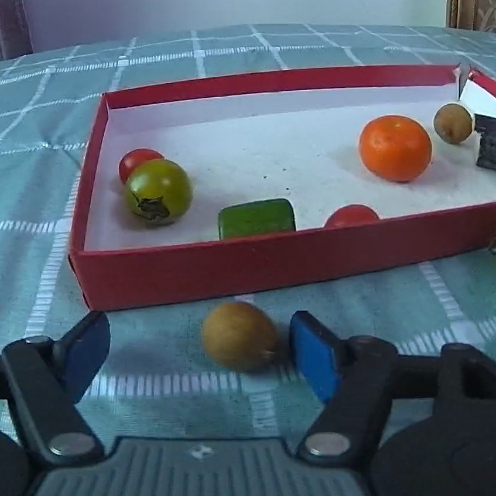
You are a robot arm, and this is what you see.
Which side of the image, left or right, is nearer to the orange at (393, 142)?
right
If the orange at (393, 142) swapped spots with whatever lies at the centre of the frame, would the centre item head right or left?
right
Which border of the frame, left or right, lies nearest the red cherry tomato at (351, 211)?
right
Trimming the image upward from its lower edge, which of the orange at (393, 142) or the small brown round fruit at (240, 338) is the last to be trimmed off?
the orange
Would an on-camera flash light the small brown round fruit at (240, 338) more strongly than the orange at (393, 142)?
yes
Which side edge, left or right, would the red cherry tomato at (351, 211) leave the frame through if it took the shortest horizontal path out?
right
